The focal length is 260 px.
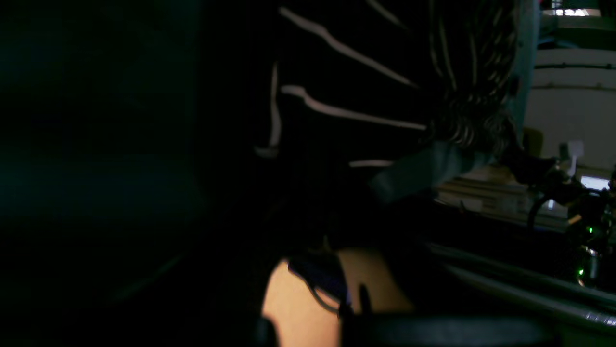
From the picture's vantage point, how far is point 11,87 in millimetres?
58

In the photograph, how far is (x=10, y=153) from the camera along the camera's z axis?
0.060m

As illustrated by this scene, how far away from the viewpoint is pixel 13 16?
0.184 feet

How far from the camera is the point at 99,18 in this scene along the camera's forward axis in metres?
0.067
